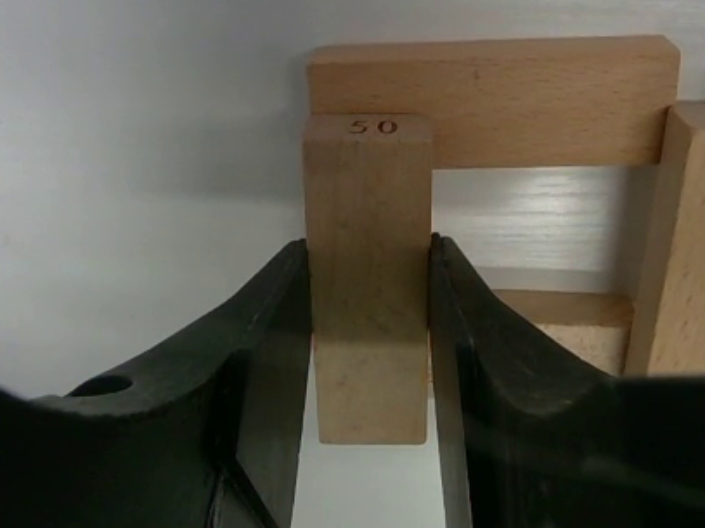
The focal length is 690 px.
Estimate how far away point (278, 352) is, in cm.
10.2
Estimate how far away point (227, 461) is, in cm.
7.2
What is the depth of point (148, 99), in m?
0.161
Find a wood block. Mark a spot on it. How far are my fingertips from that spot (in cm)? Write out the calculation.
Where the fingertips would meet: pixel (372, 256), depth ≈ 14.9 cm
Wood block: pixel (515, 103), depth ≈ 14.0 cm
Ahead = object depth - fingertip depth = 14.0 - 14.9 = -0.9 cm
Right of the fingertips ≈ 2.9 cm
Down from the fingertips ≈ -3.2 cm
Straight-line distance = √(ahead² + right² + down²) = √((-0.9)² + 2.9² + (-3.2)²) = 4.4 cm
